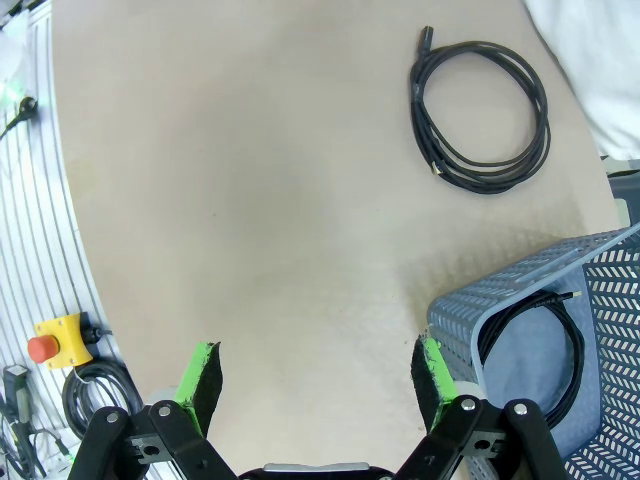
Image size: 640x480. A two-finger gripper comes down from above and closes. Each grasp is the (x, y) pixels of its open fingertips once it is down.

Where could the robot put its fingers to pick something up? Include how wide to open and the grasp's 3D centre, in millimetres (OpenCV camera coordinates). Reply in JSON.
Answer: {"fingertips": [[511, 129], [564, 142]], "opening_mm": 76, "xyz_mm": [243, -124, 336]}

